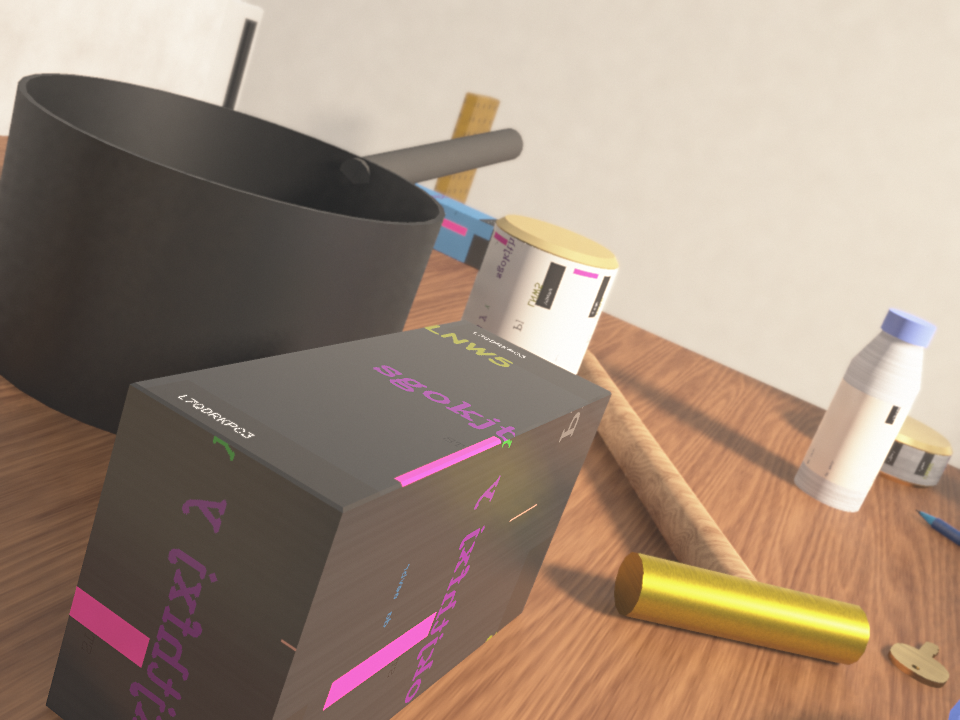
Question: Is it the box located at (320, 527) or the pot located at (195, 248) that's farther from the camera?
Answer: The pot

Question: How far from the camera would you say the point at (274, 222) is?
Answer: 417mm

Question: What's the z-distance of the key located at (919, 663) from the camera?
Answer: 493mm

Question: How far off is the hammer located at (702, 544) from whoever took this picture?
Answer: 488mm

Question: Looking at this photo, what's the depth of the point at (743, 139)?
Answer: 3352mm

